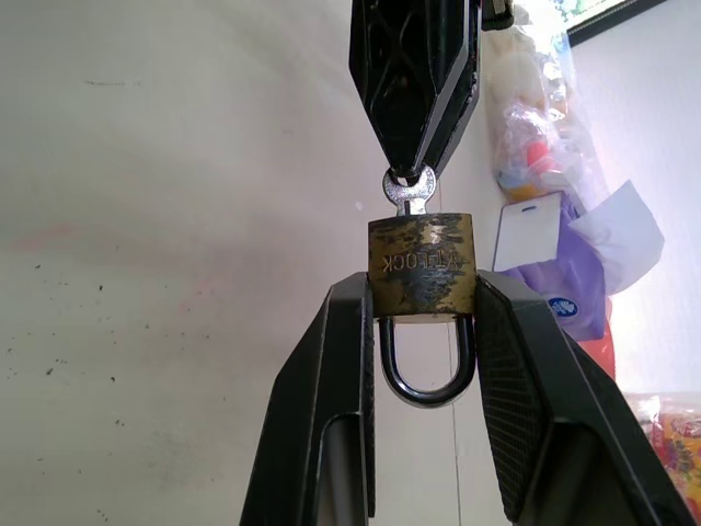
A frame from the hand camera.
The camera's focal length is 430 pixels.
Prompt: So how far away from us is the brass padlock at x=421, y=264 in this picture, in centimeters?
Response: Approximately 9.2cm.

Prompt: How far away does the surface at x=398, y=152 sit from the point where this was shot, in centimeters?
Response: Approximately 10.5cm.

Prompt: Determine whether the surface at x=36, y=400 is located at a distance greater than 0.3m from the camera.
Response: no

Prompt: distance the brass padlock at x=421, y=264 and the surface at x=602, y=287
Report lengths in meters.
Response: Somewhere around 0.393m.

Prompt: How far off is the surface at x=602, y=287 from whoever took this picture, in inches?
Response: Roughly 16.1in.

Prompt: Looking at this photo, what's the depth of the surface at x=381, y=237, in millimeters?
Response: Around 96mm.

